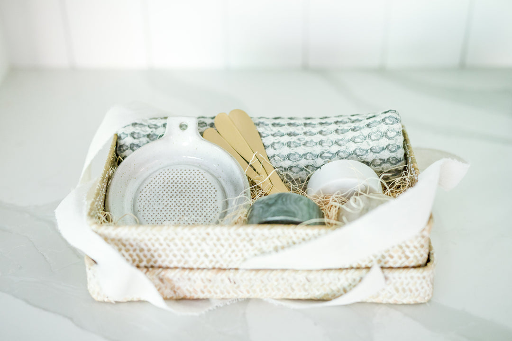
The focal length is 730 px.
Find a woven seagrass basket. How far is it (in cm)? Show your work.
Location: (244, 242)
Edges: (88, 259), (431, 272)
Size in the image = sqrt((431 - 88)^2 + (272 - 259)^2) = 343 px
Real size: about 28.0 cm
Distance = focal length * real size / size in the image = 730 * 28.0 / 343 = 59.6 cm
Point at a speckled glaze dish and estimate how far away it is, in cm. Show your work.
Location: (178, 181)
Edges: (107, 191), (244, 172)
Size in the image = sqrt((244 - 107)^2 + (191 - 172)^2) = 138 px
Real size: about 13.1 cm
Distance = focal length * real size / size in the image = 730 * 13.1 / 138 = 69.3 cm
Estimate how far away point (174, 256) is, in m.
0.598
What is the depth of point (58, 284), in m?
0.645
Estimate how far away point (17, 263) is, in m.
0.670
